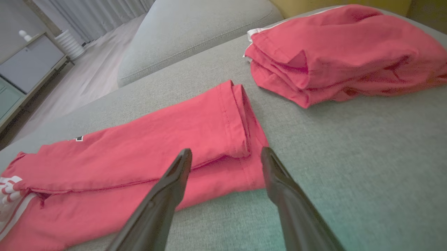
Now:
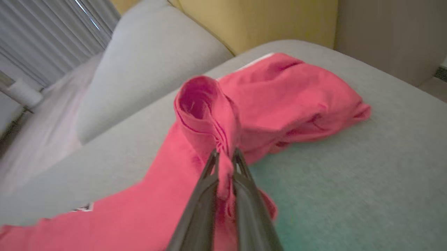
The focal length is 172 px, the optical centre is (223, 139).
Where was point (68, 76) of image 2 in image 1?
[110, 34]
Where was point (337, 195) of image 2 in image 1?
[409, 151]
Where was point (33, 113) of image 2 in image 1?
[74, 64]
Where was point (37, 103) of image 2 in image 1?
[79, 56]
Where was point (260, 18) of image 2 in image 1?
out of view
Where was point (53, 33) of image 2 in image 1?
out of view
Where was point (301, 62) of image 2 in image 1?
[381, 14]
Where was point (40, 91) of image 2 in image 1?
[83, 45]
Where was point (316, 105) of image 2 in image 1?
[405, 49]
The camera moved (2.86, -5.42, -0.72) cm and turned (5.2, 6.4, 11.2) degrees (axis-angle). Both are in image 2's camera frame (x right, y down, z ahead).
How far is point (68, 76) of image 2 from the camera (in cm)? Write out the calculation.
Match in image 1: (110, 34)
Lens distortion: too large to triangulate
Depth by eye ~ 271.0 cm
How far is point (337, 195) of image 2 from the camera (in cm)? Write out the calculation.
Match in image 1: (409, 151)
Lens distortion: too large to triangulate
Depth by eye ~ 14.7 cm
